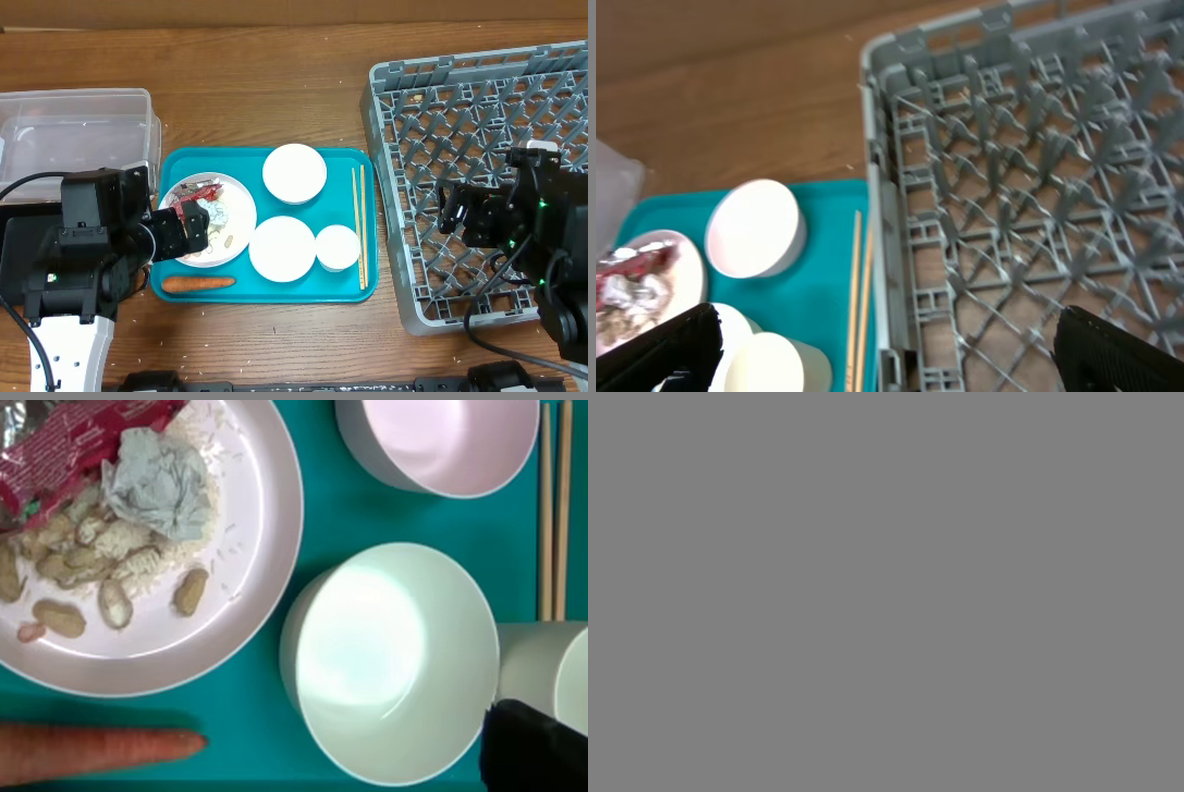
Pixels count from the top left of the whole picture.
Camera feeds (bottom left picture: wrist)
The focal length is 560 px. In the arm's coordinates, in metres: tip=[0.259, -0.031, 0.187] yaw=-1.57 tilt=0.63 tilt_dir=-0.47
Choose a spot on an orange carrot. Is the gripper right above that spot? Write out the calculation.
Orange carrot: pixel (79, 753)
Spot straight below the gripper: (90, 625)
Gap right in the image: about -0.006 m
Gap up in the image: about -0.056 m
Image right, in the arm's axes = (cos(yaw), sin(yaw)) = (cos(-1.57), sin(-1.57)) = (0.001, -1.000)
Image up, in the arm's axes = (-sin(yaw), cos(yaw)) = (1.000, 0.001)
Move = gap right * image right + gap up * image up = -0.006 * (0.001, -1.000) + (-0.056) * (1.000, 0.001) = (-0.056, 0.006) m
New position = tip + move = (0.259, -0.031) + (-0.056, 0.006) = (0.203, -0.025) m
Distance to move = sqrt((-0.056)^2 + 0.006^2) = 0.056 m
Lined up (within 0.02 m)? 0.056 >= 0.02, so no
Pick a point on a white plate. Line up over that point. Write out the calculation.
White plate: pixel (249, 505)
Spot straight below the gripper: (90, 625)
Gap right in the image: about 0.082 m
Gap up in the image: about 0.063 m
Image right, in the arm's axes = (cos(yaw), sin(yaw)) = (cos(-1.57), sin(-1.57)) = (0.001, -1.000)
Image up, in the arm's axes = (-sin(yaw), cos(yaw)) = (1.000, 0.001)
Move = gap right * image right + gap up * image up = 0.082 * (0.001, -1.000) + 0.063 * (1.000, 0.001) = (0.063, -0.082) m
New position = tip + move = (0.259, -0.031) + (0.063, -0.082) = (0.322, -0.113) m
Distance to move = sqrt(0.063^2 + (-0.082)^2) = 0.103 m
Lined up already (within 0.02 m)? 0.103 >= 0.02, so no
